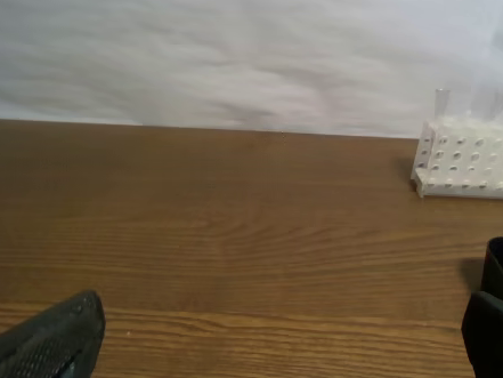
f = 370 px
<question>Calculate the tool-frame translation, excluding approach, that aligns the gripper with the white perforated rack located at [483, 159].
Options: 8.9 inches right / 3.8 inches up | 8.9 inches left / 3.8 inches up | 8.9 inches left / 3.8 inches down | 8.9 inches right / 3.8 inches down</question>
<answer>8.9 inches right / 3.8 inches down</answer>
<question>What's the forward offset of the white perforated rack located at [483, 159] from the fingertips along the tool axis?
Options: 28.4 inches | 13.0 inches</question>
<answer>13.0 inches</answer>
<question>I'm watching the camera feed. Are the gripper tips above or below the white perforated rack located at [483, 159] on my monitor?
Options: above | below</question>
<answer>below</answer>
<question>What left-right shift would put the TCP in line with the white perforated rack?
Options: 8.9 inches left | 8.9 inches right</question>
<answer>8.9 inches right</answer>
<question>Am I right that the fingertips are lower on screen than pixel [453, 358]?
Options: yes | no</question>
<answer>no</answer>
